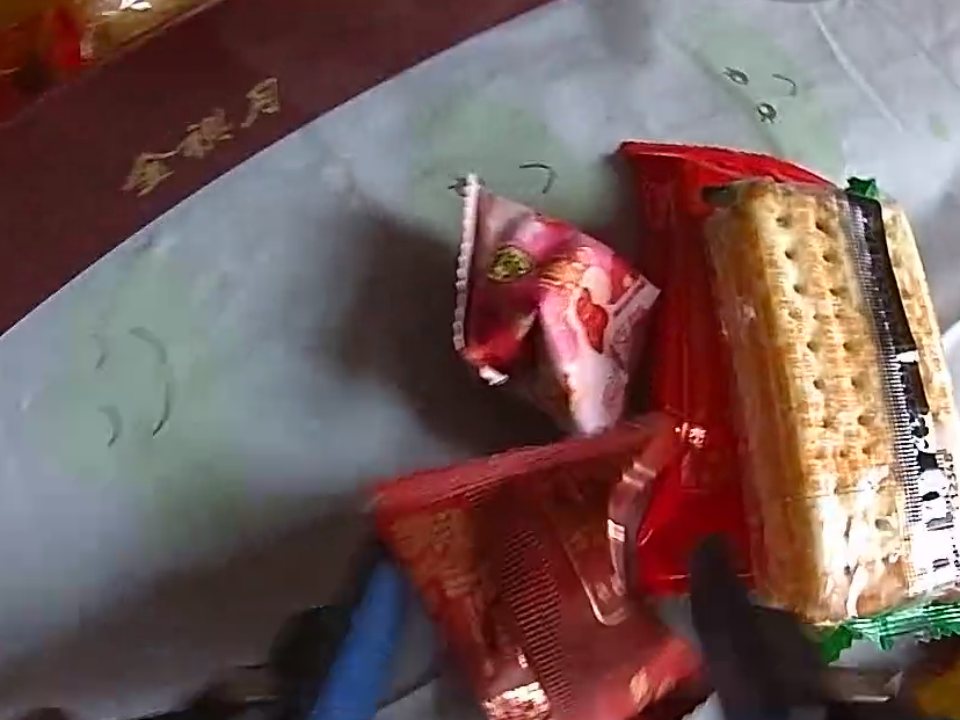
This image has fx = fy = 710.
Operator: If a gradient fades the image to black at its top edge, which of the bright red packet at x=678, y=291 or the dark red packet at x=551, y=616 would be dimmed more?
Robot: the bright red packet
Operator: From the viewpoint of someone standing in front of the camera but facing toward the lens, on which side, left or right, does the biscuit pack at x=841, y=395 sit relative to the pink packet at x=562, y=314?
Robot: left
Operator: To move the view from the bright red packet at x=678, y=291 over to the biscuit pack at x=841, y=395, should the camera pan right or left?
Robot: right
